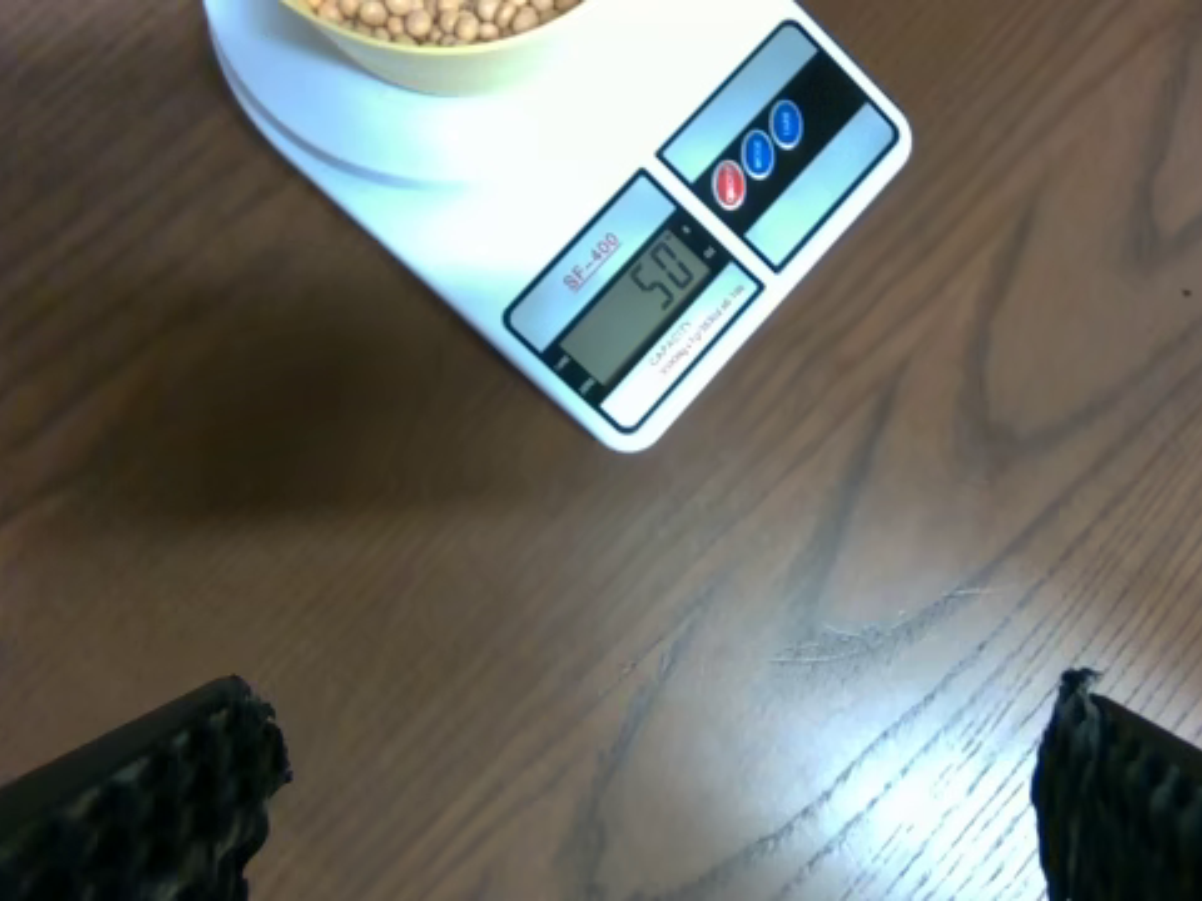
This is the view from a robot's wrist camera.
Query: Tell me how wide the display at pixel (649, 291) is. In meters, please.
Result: 0.021 m.
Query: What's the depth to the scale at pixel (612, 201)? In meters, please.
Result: 0.260 m.
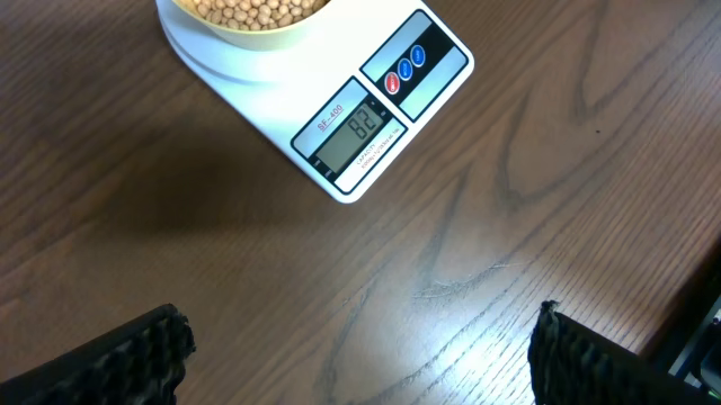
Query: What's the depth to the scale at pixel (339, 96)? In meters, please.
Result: 0.260 m.
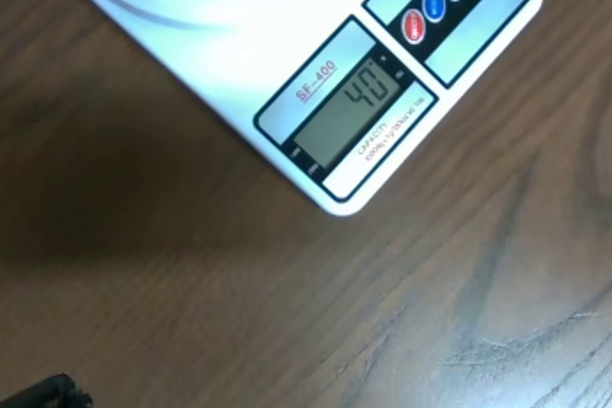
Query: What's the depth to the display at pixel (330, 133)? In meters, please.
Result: 0.259 m.
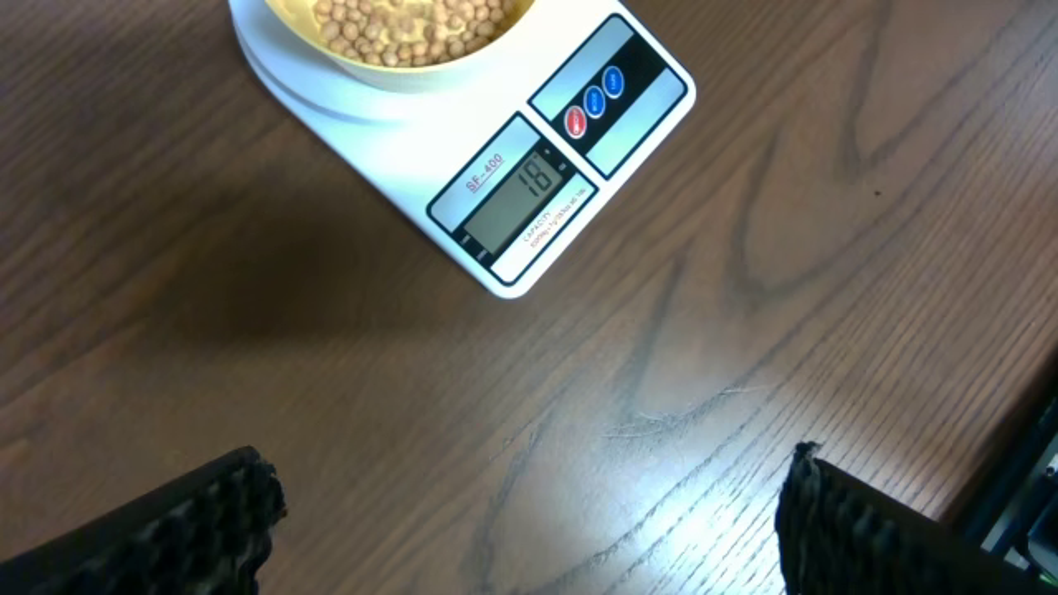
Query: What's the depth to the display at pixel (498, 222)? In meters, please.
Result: 0.259 m.
